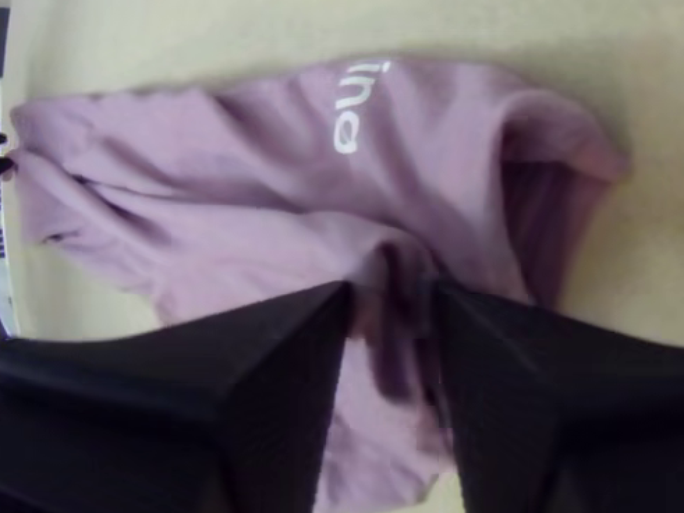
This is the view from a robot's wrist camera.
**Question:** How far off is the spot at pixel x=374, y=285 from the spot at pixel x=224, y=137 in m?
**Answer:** 0.091 m.

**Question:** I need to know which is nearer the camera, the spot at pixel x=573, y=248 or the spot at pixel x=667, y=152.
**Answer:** The spot at pixel x=667, y=152.

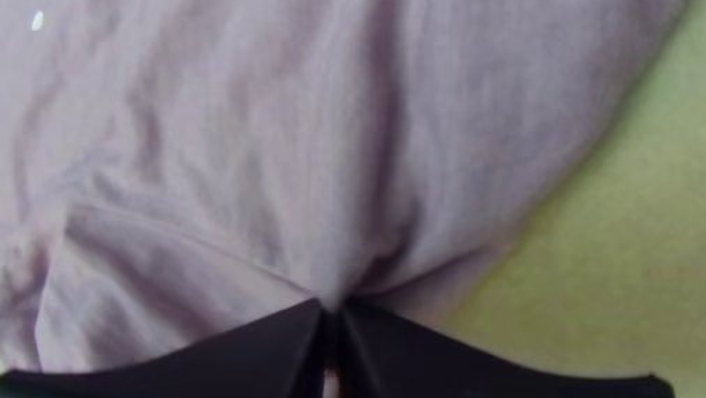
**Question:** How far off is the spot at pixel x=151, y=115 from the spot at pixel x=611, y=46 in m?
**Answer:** 0.117 m.

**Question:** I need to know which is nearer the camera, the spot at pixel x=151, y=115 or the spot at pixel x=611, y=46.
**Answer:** The spot at pixel x=611, y=46.

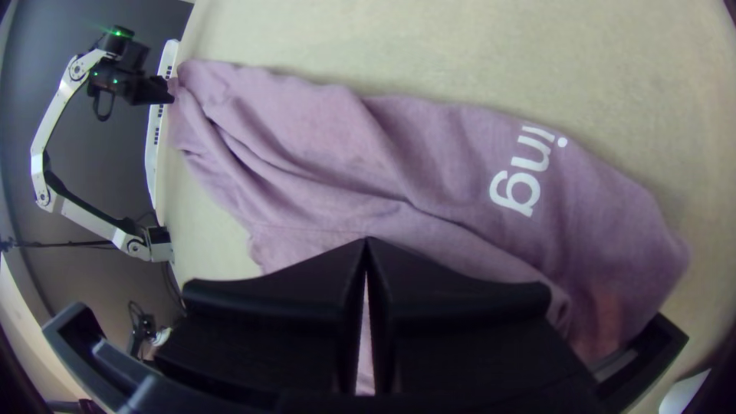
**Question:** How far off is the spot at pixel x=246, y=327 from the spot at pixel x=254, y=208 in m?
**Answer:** 0.139 m.

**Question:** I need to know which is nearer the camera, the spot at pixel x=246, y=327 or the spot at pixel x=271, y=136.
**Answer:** The spot at pixel x=246, y=327.

